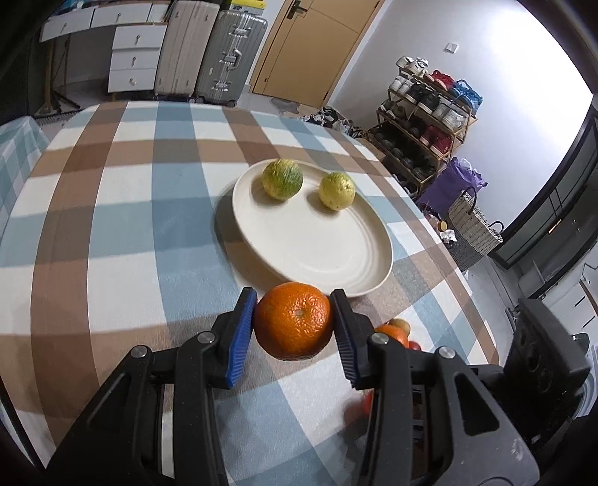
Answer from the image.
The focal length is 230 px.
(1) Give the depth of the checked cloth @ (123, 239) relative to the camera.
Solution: about 6.5 inches
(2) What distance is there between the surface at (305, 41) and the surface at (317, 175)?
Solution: about 87.3 inches
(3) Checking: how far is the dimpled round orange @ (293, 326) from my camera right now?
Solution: about 3.7 inches
